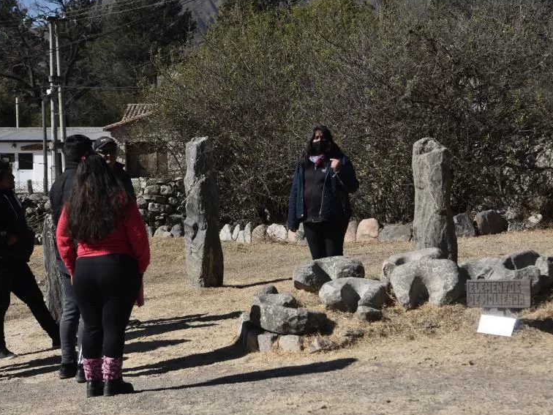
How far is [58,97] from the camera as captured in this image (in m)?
33.9

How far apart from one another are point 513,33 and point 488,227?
3885 mm

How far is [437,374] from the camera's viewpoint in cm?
550

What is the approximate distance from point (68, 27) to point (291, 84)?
31475 mm

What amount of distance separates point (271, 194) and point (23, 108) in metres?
36.7

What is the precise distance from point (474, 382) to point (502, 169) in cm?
1056

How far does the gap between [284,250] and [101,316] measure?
9220mm

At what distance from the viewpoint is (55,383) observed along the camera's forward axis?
6322 millimetres

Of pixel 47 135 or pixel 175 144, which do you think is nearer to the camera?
pixel 175 144

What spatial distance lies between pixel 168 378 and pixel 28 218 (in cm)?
1691

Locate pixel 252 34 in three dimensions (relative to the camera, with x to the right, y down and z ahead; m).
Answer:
(-0.59, -4.27, 19.61)

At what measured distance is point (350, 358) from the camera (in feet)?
20.3

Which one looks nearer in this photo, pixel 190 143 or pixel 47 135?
pixel 190 143

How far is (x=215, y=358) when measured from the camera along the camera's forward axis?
6.80 m

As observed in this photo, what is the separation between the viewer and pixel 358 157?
15541 millimetres

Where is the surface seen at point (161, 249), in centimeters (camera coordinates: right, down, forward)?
(-232, 86, 1590)

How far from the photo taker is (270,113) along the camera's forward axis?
60.8ft

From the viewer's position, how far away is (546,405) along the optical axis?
180 inches

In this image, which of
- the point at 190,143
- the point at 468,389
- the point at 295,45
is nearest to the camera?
the point at 468,389

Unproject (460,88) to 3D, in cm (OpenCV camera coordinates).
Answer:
(343, -222, 1479)

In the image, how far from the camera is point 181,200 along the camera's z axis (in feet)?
67.4

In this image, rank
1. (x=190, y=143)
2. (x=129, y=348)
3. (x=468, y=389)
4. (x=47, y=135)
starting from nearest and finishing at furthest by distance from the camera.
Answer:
(x=468, y=389), (x=129, y=348), (x=190, y=143), (x=47, y=135)

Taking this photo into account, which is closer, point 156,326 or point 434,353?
point 434,353
